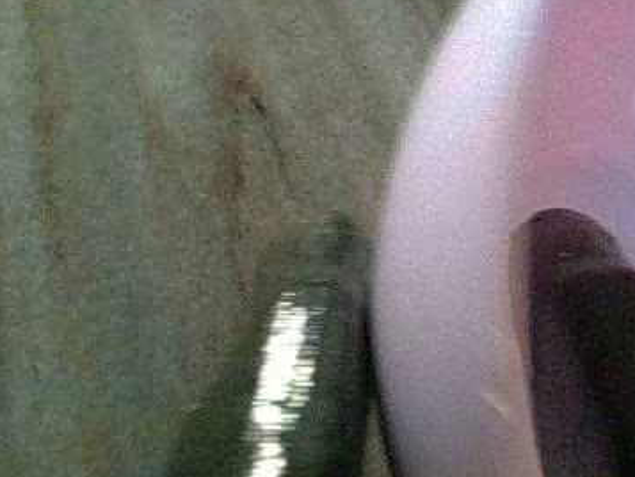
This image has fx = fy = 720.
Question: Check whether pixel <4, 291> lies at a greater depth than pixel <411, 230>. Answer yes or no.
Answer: yes

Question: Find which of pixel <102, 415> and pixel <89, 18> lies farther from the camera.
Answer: Pixel <89, 18> is more distant.

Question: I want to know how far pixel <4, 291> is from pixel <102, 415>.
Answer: approx 2.5 cm

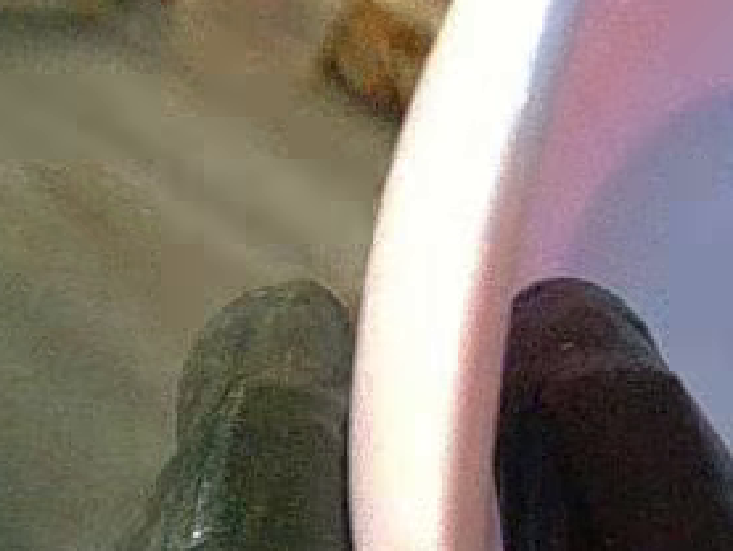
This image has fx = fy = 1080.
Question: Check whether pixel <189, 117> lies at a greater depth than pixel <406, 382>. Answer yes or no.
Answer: yes

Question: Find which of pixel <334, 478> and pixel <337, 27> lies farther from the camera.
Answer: Pixel <337, 27> is more distant.

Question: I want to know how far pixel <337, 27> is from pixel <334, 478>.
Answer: approx 48.0 cm

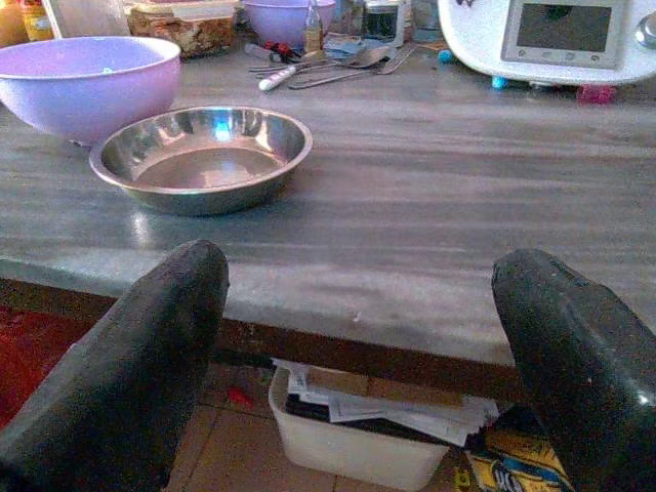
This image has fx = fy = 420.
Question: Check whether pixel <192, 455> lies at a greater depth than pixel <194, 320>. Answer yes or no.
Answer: yes

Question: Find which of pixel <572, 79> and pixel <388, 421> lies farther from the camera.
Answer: Pixel <388, 421> is more distant.

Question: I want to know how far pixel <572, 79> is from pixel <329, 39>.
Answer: approx 31.8 cm

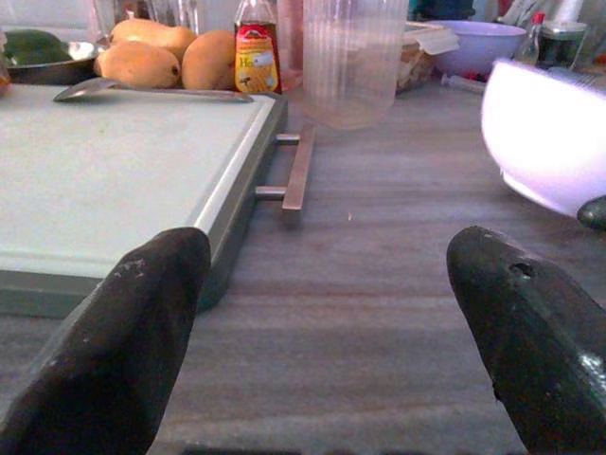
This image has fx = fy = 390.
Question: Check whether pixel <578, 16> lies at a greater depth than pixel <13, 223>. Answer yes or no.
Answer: yes

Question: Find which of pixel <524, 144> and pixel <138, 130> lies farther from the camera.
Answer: Pixel <138, 130> is more distant.

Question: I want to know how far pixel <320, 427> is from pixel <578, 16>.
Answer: approx 70.6 cm

